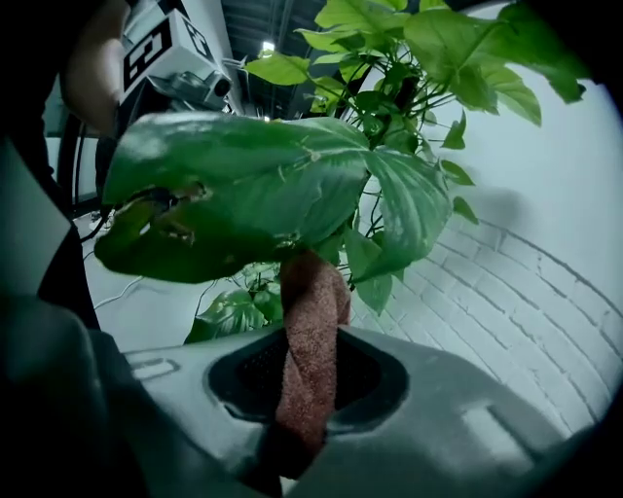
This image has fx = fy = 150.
- The point located at <313, 310> — depth?
- 8.5 centimetres
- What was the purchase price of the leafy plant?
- The photo cannot show that.
- Find the depth of the spot at pixel <298, 336>.
- 7.8 centimetres
- What depth does the camera see the spot at pixel <430, 322> at?
- 36.7 centimetres
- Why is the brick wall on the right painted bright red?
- It is not red; it is pale or white.
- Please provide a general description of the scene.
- The photo shows leafy green foliage in front of a pale brick wall, with a large leaf prominent near the centre. Below it, a rough reddish-brown stalk-like object stands in front of a dark opening in a grey surface. Part of a device bearing a black-and-white square marker is visible at the upper left.
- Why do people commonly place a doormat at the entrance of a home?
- It allows people to wipe dirt and moisture from their shoes before entering.
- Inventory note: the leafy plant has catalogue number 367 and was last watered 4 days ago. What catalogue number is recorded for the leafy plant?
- 367
- Compute the depth of the spot at pixel <394, 307> in camera coordinates.
- 50.4 centimetres
